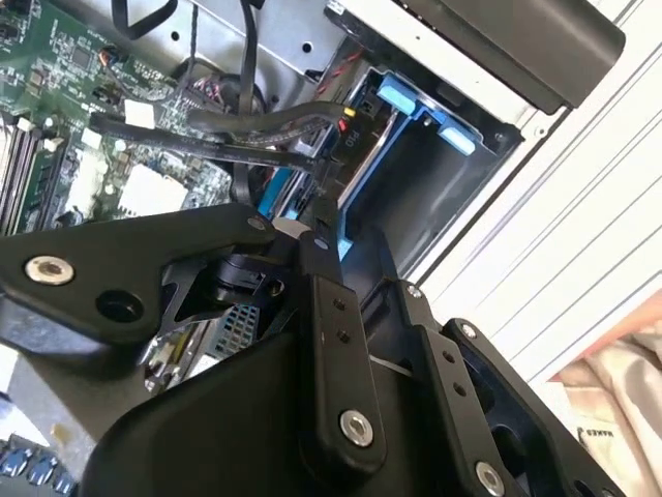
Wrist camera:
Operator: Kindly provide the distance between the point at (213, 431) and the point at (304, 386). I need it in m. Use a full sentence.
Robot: The point at (213, 431) and the point at (304, 386) are 0.018 metres apart.
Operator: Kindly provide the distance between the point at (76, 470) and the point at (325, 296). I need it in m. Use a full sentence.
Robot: The point at (76, 470) and the point at (325, 296) are 0.053 metres apart.
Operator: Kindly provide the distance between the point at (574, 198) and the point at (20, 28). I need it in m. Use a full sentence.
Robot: The point at (574, 198) and the point at (20, 28) are 0.446 metres apart.
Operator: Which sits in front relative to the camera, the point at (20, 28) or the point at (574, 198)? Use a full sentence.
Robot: Of the point at (20, 28) and the point at (574, 198), the one in front from the camera's view is the point at (20, 28).
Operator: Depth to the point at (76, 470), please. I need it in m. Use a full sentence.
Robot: The point at (76, 470) sits 0.061 metres from the camera.
